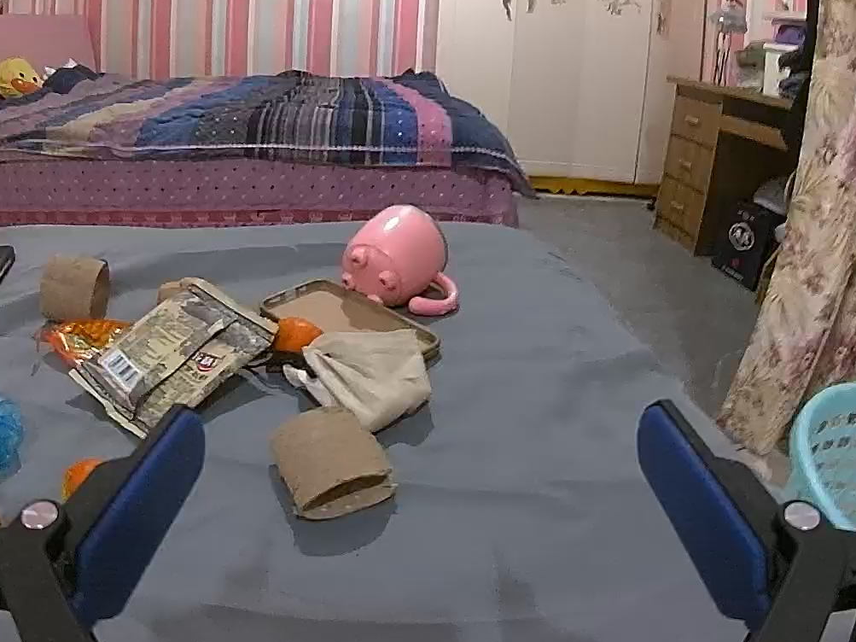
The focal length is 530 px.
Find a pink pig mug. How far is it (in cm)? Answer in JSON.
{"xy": [396, 259], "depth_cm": 42.8}
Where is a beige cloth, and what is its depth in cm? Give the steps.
Pixel: (370, 370)
Endpoints: (307, 383), (428, 379)
Size in pixels = √((428 - 307)² + (383 - 379)²) = 121 px
True size ≈ 7.7 cm
Depth = focal length × true size / size in pixels = 530 × 7.7 / 121 = 33.7 cm
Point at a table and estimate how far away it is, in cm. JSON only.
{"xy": [503, 587], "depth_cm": 20.3}
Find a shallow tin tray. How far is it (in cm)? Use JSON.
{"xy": [349, 314], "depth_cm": 42.8}
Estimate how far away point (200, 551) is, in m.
0.206
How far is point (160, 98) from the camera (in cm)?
178.7
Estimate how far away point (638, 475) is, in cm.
26.6
